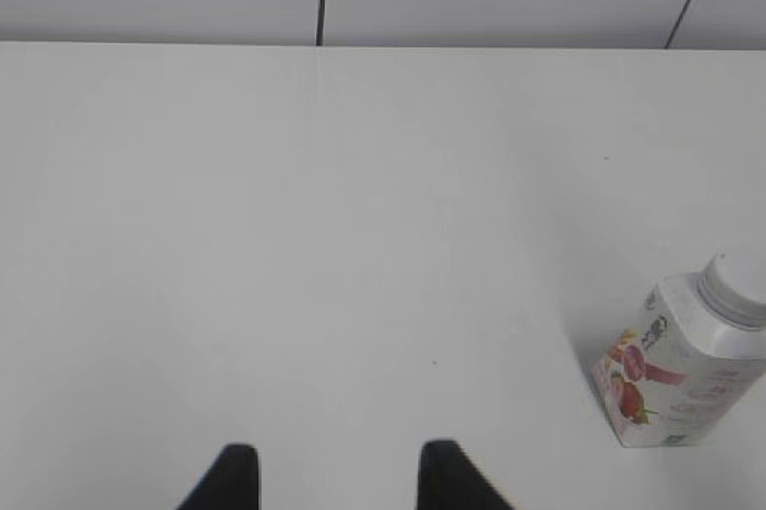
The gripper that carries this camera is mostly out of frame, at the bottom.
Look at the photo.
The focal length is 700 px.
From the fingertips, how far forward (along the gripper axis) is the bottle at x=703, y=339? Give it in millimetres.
224 mm

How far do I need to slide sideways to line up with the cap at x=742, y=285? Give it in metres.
0.20 m right

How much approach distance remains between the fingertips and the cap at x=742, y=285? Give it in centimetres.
22 cm

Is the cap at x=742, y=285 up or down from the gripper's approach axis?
Down

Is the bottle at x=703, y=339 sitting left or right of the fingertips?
Right

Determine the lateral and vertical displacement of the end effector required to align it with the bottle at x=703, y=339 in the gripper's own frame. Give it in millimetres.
184 mm right and 76 mm down

